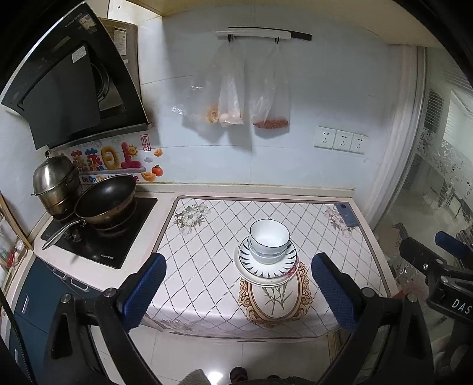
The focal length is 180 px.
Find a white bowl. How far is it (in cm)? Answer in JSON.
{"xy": [268, 234], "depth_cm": 51.8}
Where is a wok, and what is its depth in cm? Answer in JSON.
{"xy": [109, 197], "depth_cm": 68.1}
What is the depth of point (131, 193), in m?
0.585
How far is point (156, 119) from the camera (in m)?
0.627
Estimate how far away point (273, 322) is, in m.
0.403
